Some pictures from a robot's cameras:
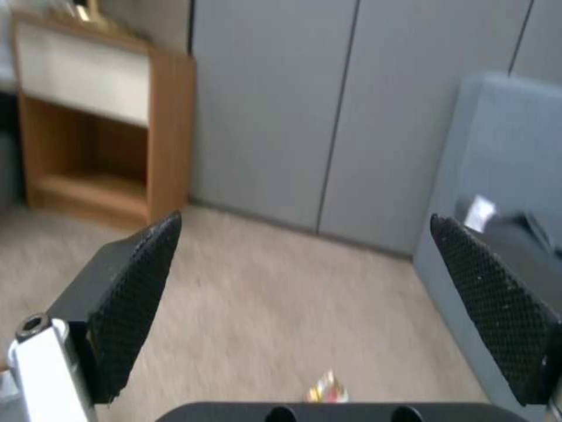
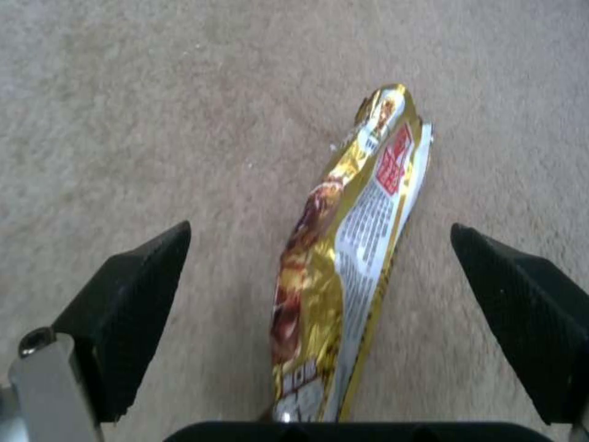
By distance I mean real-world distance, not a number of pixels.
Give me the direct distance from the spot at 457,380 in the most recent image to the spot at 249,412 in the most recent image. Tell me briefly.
Straight line: 0.107 m.
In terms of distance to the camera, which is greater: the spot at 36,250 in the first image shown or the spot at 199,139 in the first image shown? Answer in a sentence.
I'd go with the spot at 199,139 in the first image shown.
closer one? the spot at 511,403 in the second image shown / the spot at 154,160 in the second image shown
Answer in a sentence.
The spot at 511,403 in the second image shown is in front.
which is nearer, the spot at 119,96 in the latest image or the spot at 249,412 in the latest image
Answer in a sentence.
The spot at 249,412 in the latest image is closer.
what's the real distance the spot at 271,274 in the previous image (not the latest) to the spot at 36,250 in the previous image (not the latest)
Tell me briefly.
~0.633 m
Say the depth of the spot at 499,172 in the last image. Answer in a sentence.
Its depth is about 0.208 m.
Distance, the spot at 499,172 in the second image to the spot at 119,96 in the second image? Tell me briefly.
Best guess: 0.266 m.
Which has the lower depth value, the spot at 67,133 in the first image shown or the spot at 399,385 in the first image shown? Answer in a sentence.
The spot at 399,385 in the first image shown is closer.
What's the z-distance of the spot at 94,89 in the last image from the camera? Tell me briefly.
Roughly 0.202 m.
